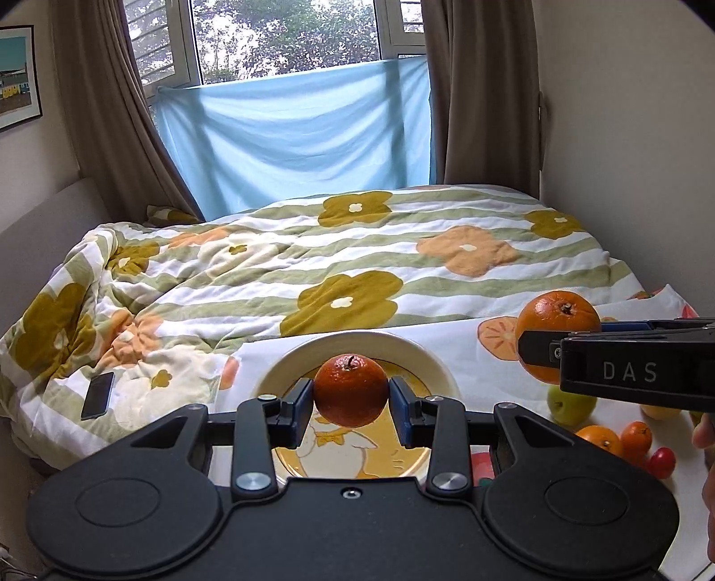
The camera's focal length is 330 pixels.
Between the spot at pixel (x=581, y=338) and the spot at pixel (x=184, y=130), the more distant from the lens is the spot at pixel (x=184, y=130).
By my estimate, the spot at pixel (x=345, y=95) is 51 inches from the camera.
distance from the spot at pixel (x=169, y=61) to the spot at pixel (x=184, y=130) is roughly 15 inches
The distance separating the spot at pixel (x=581, y=338) and the spot at pixel (x=297, y=423) is roughly 4 inches.
The vector from the spot at pixel (x=345, y=95) to the spot at pixel (x=350, y=49) has a length of 10 inches.
Along the camera's viewing axis, the spot at pixel (x=614, y=249) is 37 inches out.
